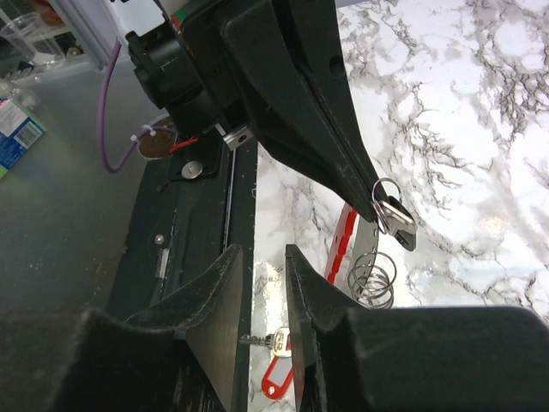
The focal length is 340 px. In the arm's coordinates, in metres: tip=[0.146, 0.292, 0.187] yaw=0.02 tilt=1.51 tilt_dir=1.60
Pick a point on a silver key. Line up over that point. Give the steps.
Silver key: pixel (277, 341)
Spot straight below the gripper: (313, 349)
Offset right in the picture ≈ -0.032 m
Offset up in the picture ≈ 0.009 m
Picture right, in the arm's axes = (cos(yaw), sin(yaw)) = (cos(0.02), sin(0.02)) = (1.000, 0.020)
Picture up, in the arm's axes = (-sin(yaw), cos(yaw)) = (-0.020, 1.000)
Move = offset right · picture right + offset up · picture up = -0.032 · (1.000, 0.020) + 0.009 · (-0.020, 1.000) = (-0.032, 0.008) m
Goal = tip + move = (0.146, 0.292) + (-0.032, 0.008) = (0.114, 0.300) m
Distance to move = √((-0.032)² + 0.008²) = 0.033 m
Lined up already (within 0.02 m)? 0.033 ≥ 0.02, so no
